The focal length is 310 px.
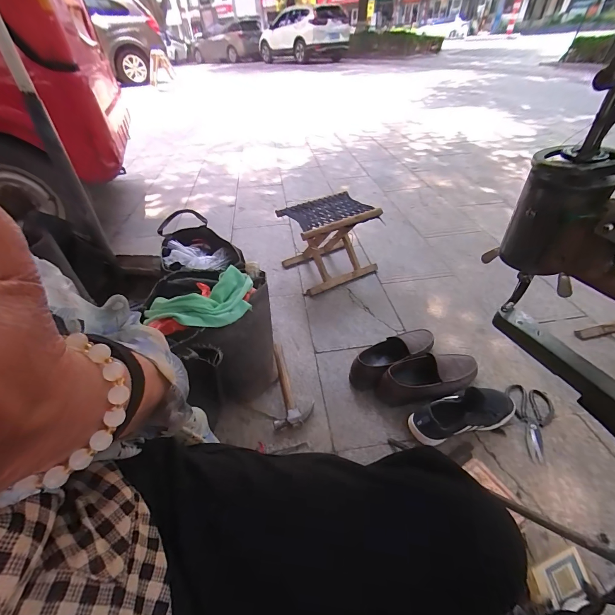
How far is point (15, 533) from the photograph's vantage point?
0.157 meters

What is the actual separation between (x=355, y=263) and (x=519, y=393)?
2.271ft

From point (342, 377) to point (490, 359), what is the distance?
1.382 feet

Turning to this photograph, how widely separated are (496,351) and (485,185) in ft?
4.300

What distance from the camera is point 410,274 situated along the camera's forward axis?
1.185 meters

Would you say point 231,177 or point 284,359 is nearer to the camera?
point 284,359

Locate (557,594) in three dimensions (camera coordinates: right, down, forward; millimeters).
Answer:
(387, 444, 474)

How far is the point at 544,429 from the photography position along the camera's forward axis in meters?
0.705

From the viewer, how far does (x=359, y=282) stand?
3.753ft

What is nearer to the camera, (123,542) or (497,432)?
(123,542)

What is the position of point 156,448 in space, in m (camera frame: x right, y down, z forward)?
(-0.140, 0.130, 0.283)

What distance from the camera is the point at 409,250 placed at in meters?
1.318

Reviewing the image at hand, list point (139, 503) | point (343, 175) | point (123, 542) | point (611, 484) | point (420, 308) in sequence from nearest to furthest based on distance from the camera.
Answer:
1. point (123, 542)
2. point (139, 503)
3. point (611, 484)
4. point (420, 308)
5. point (343, 175)

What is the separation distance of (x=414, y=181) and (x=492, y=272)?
1130 millimetres

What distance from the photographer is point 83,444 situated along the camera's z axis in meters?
0.129

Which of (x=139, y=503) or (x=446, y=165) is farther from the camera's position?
(x=446, y=165)

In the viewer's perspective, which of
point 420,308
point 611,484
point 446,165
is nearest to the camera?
point 611,484

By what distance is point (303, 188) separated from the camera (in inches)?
86.99

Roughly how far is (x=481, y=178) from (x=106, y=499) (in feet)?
7.243

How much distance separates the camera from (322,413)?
2.581 feet

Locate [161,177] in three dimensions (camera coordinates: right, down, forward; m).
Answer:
(-1.141, -1.012, 2.391)

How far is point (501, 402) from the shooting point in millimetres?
699

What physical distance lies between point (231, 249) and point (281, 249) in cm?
42.3
